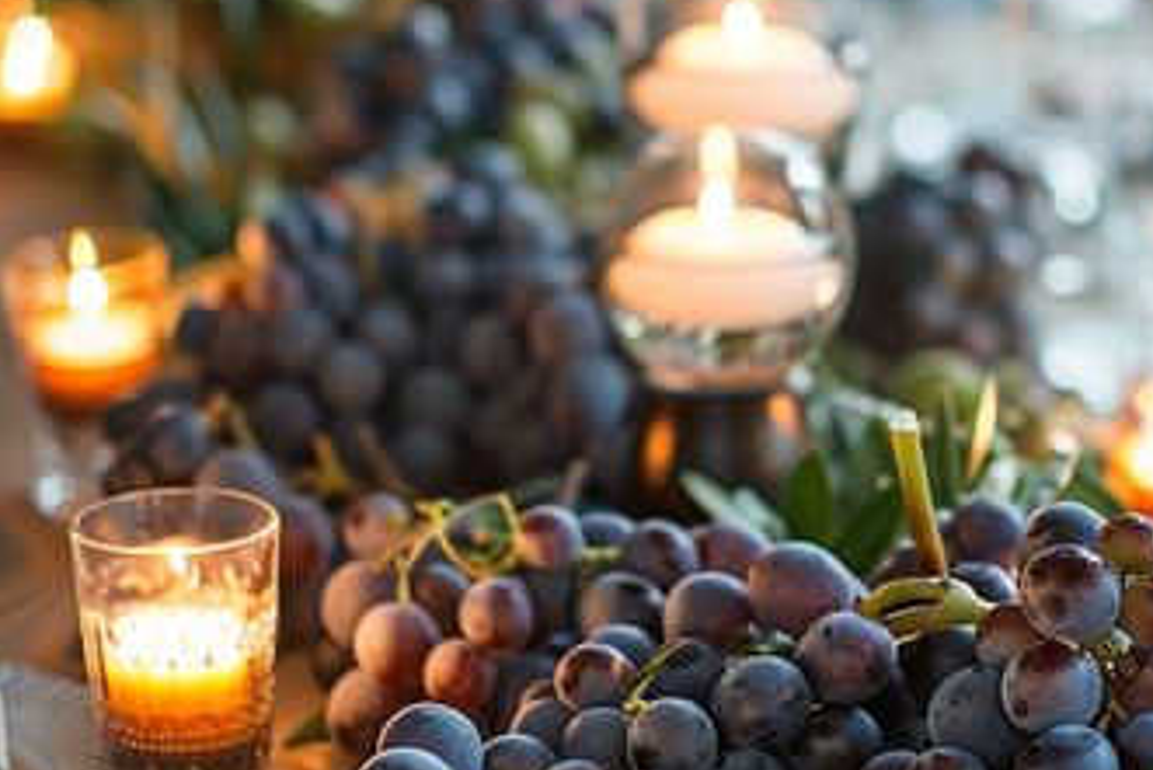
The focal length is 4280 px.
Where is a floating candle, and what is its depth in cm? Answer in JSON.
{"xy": [722, 259], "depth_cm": 102.0}
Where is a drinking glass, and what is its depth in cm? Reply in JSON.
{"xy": [179, 660], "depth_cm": 89.9}
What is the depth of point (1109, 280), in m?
1.327
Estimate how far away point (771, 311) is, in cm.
102.5
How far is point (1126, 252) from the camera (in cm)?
133.3
